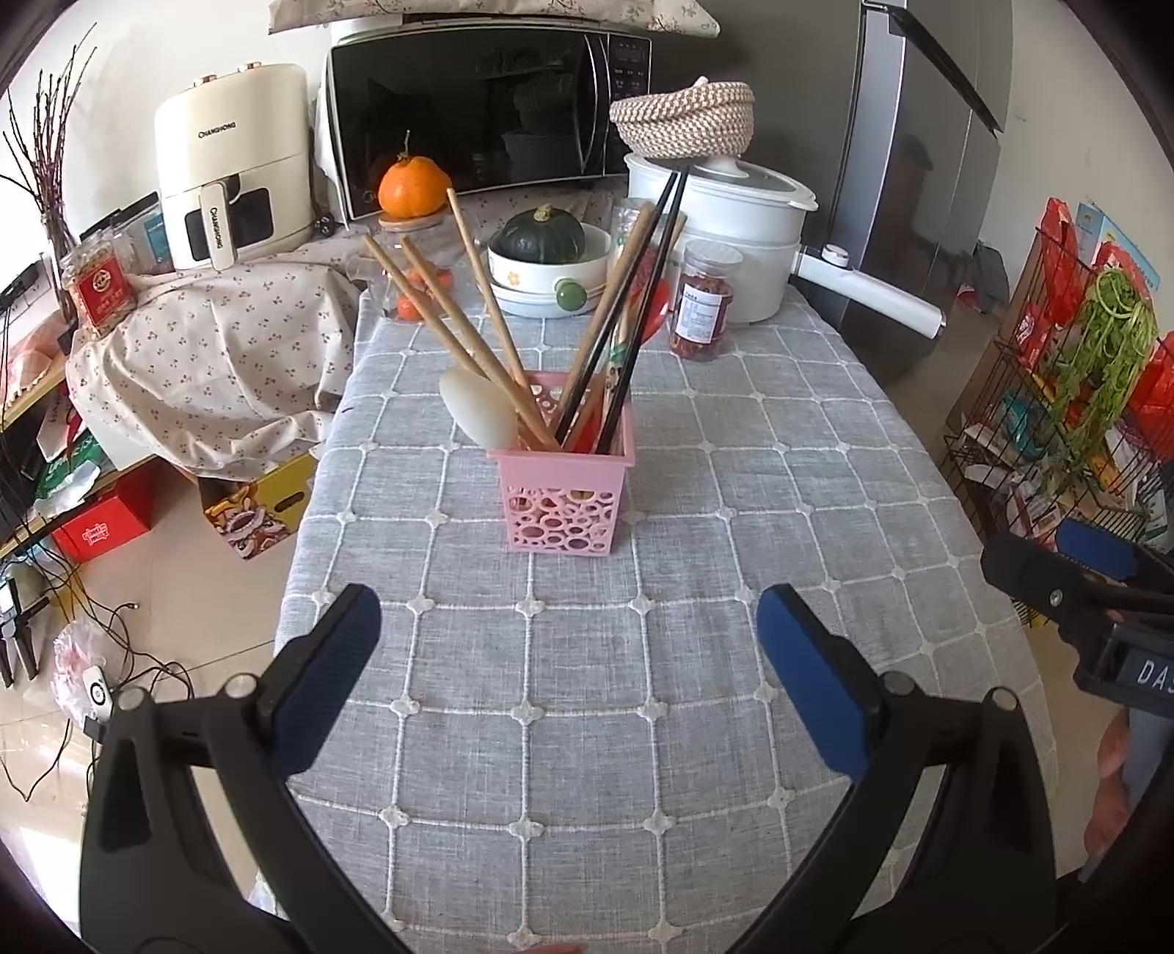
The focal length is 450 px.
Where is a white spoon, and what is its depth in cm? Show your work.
Location: (483, 412)
Edge pixels: (445, 371), (515, 446)
Size in the image = √((515 - 445)² + (446 - 371)²) = 103 px
True size ≈ 5.0 cm
Depth = focal length × true size / size in the image = 450 × 5.0 / 103 = 21.8 cm
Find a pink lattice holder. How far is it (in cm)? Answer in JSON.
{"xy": [560, 501], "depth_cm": 25.9}
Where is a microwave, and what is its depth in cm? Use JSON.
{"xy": [511, 100], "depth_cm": 44.5}
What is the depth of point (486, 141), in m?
0.476
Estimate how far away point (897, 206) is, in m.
0.462
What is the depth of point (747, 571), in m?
0.291
